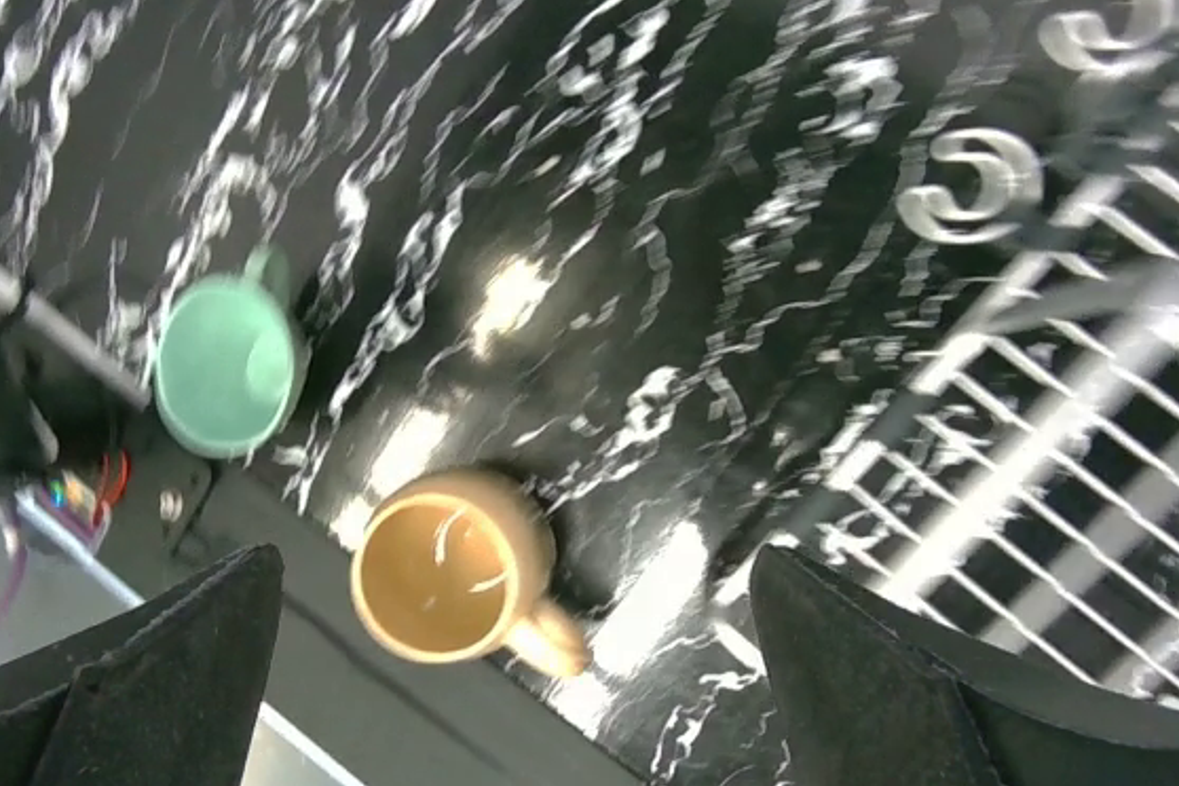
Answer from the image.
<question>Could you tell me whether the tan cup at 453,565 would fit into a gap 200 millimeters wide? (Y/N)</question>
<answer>Y.</answer>
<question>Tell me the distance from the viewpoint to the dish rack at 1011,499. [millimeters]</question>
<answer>427 millimeters.</answer>
